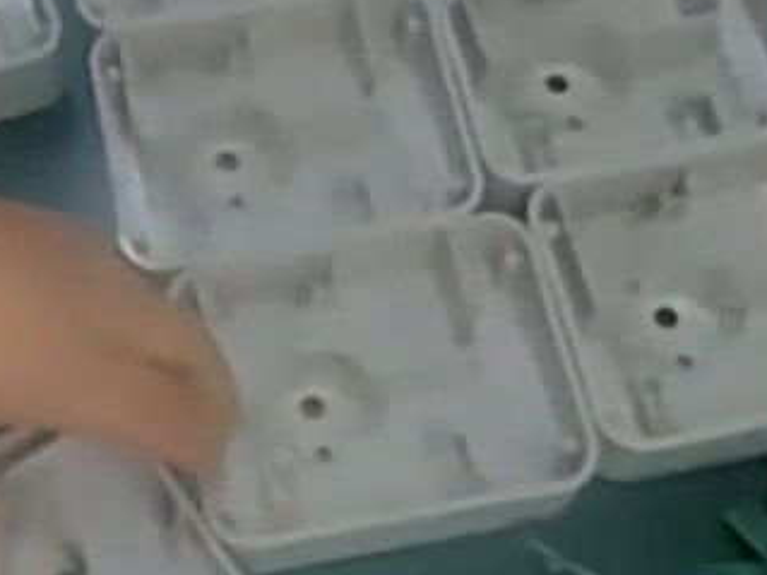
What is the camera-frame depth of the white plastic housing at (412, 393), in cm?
60.0
